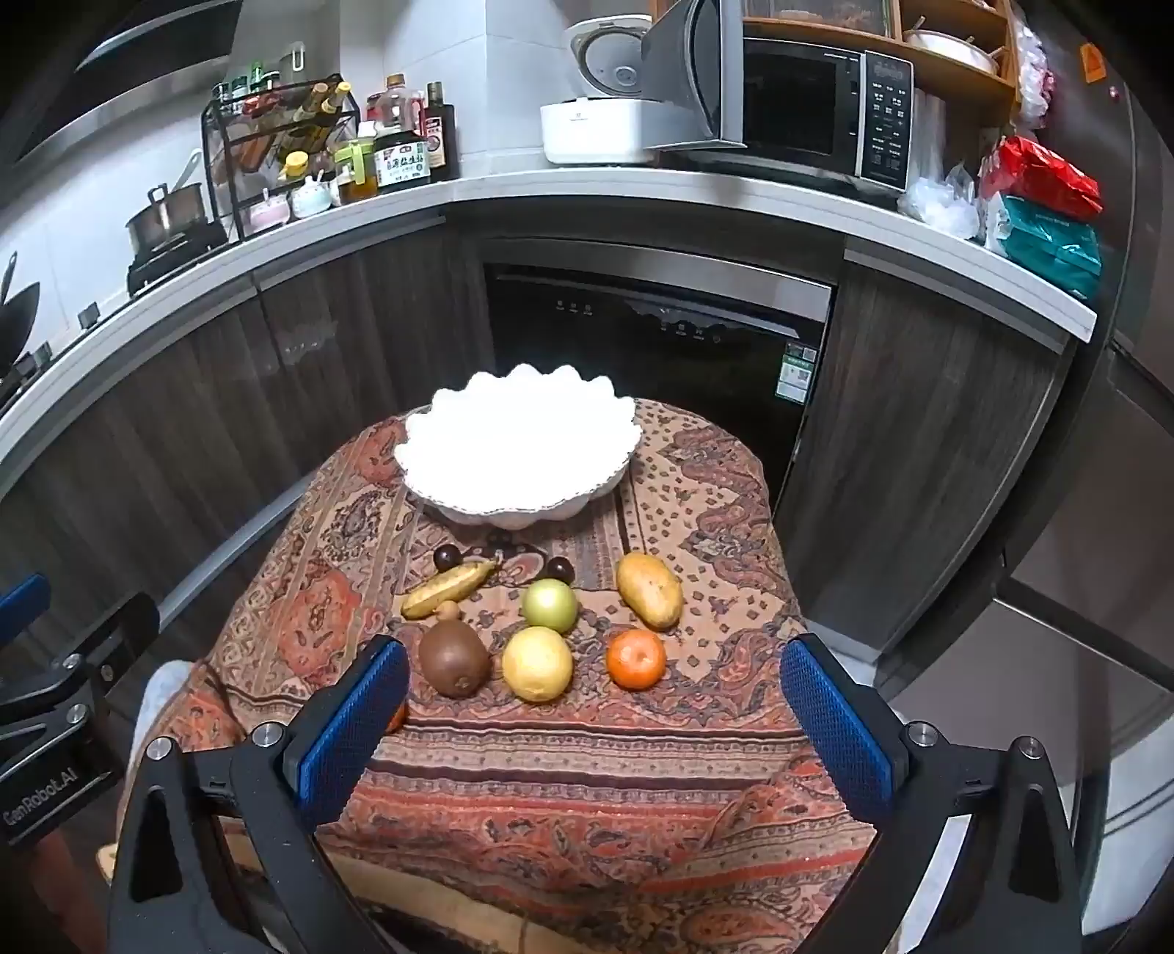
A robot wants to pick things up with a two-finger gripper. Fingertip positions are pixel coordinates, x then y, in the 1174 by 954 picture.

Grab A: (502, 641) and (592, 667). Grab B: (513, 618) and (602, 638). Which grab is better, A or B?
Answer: A

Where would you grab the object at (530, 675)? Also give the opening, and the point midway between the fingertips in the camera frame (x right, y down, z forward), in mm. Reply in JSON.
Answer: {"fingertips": [[494, 682], [584, 658]], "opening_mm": 75, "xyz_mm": [-43, 132, 342]}

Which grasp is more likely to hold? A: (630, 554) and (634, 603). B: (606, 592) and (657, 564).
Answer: B

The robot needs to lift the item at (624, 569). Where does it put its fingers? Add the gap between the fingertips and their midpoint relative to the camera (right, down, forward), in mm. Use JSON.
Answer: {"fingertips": [[613, 612], [682, 578]], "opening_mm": 76, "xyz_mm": [51, 82, 406]}

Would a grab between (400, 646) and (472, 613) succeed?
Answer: No

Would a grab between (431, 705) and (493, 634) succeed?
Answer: Yes

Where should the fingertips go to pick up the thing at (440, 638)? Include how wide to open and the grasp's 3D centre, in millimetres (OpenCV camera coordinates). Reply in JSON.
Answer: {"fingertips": [[416, 686], [495, 641]], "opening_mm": 78, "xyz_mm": [-114, 133, 350]}

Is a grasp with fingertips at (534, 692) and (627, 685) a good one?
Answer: No

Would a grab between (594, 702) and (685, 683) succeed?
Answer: No

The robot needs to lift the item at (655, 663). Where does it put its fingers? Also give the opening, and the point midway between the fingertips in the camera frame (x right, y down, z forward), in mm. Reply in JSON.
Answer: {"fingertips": [[594, 662], [676, 671]], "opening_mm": 68, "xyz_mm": [34, 132, 352]}

